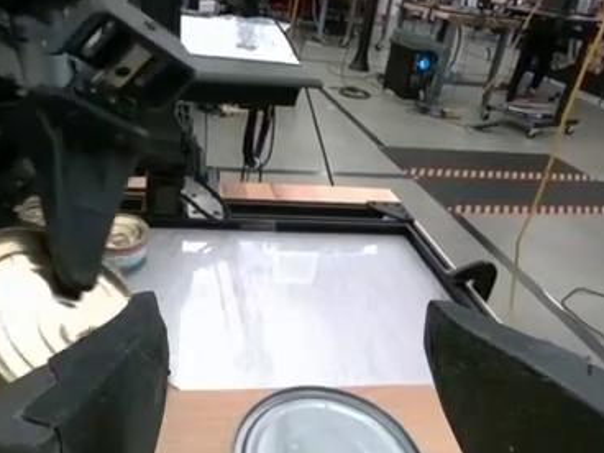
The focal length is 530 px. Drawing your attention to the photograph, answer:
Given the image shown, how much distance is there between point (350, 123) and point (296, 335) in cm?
414.6

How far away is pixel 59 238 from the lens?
197 millimetres

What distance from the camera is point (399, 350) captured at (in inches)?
23.95

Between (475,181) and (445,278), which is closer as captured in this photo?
(445,278)

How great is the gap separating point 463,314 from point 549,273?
115.22 inches

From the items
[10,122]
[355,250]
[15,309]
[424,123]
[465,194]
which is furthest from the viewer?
[424,123]

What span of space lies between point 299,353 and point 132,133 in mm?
394

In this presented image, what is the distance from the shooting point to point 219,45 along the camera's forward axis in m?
1.21

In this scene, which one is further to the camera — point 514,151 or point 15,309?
point 514,151

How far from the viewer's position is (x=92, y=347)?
0.262 ft

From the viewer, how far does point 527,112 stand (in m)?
5.29

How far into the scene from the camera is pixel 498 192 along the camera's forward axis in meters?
3.64

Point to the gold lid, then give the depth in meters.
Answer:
(18, 315), 0.174 meters

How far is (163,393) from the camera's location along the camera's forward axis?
9.8 cm

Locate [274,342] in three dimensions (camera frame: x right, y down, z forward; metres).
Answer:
(-0.031, 0.127, 0.583)

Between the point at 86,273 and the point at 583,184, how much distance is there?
4357 millimetres

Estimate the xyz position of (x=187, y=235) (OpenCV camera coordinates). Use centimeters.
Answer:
(-16.5, 1.3, 75.3)

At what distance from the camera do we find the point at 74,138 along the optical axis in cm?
21.7
